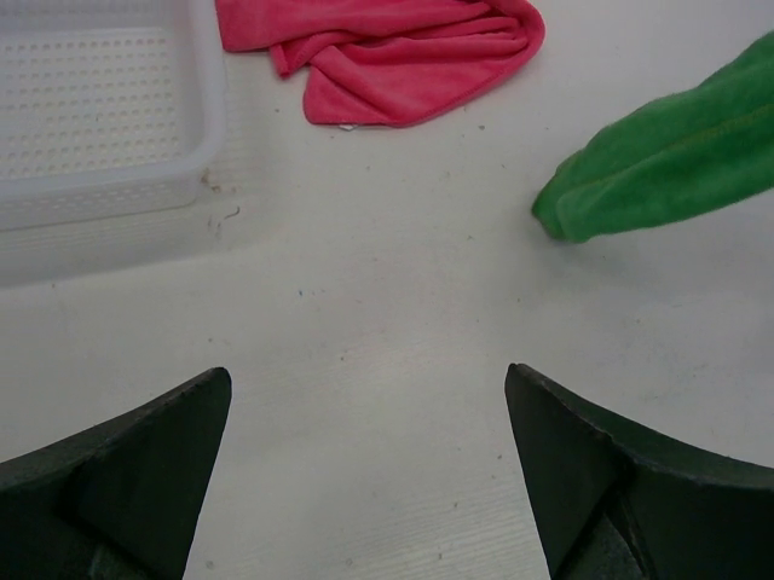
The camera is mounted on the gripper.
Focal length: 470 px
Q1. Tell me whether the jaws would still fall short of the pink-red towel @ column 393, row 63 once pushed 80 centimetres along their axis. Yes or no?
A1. No.

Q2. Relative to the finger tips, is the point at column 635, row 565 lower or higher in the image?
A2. Lower.

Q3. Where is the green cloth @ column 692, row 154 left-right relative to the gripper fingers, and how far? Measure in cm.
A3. Right: 20 centimetres.

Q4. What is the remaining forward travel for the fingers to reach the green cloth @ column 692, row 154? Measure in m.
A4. 0.18 metres.

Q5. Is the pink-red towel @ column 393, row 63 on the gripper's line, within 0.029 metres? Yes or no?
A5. No.

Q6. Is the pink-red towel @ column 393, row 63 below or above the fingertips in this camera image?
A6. Above.

